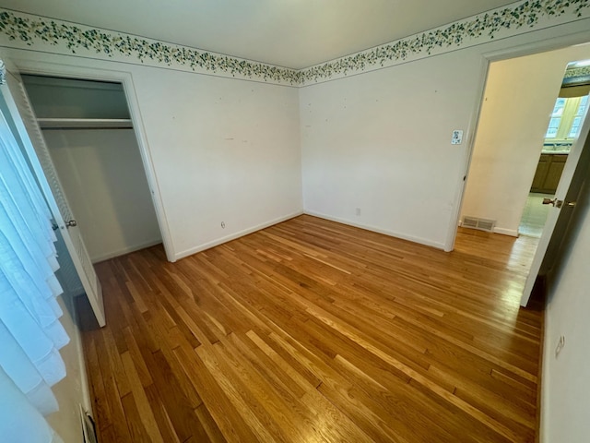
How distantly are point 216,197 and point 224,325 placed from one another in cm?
190

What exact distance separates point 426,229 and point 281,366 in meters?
2.54

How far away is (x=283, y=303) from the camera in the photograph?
214 centimetres

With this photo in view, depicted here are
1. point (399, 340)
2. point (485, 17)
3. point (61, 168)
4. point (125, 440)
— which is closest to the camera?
point (125, 440)

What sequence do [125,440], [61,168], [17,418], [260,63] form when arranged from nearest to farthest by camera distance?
[17,418] → [125,440] → [61,168] → [260,63]

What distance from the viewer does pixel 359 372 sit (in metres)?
1.49

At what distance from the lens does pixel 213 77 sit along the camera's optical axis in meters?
2.88

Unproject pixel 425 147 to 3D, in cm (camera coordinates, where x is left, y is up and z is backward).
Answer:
(-161, 91, -282)

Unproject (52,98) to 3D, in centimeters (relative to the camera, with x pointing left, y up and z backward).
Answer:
(277, 140, -261)

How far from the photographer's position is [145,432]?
124 cm

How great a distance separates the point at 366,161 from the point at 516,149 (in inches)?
74.0

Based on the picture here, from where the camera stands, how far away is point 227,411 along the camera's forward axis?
1.32 meters

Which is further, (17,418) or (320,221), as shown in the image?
(320,221)

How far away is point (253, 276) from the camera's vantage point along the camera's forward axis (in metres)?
2.59

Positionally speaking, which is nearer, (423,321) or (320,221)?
(423,321)

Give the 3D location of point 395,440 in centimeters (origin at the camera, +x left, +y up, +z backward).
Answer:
(-50, -110, -115)

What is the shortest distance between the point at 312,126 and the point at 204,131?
1.83 metres

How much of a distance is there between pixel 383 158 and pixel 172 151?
276cm

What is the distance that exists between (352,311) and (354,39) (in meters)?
2.90

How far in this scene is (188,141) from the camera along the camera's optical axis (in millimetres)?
2852

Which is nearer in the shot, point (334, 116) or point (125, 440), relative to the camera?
point (125, 440)

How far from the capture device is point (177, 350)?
5.63ft

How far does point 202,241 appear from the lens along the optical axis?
3250mm
